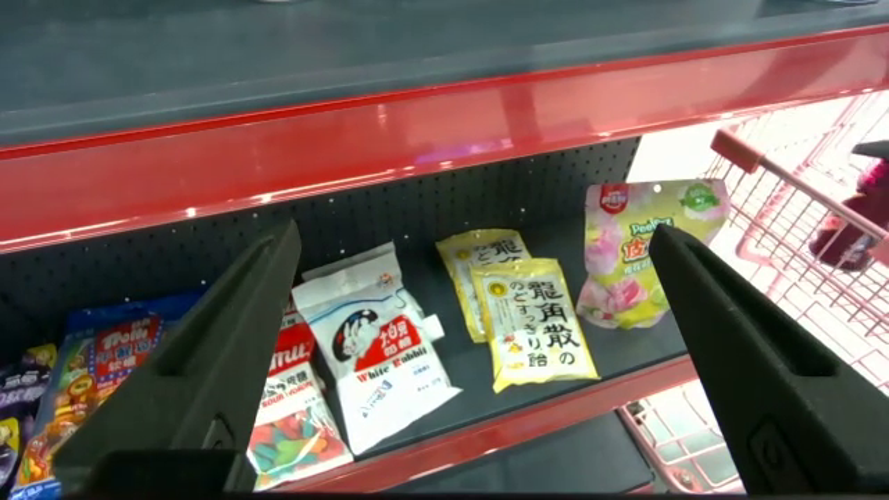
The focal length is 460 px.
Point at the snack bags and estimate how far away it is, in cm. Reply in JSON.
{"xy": [535, 320], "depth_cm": 57.8}
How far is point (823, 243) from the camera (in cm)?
50.9
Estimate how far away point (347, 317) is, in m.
0.548
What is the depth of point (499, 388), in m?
0.534
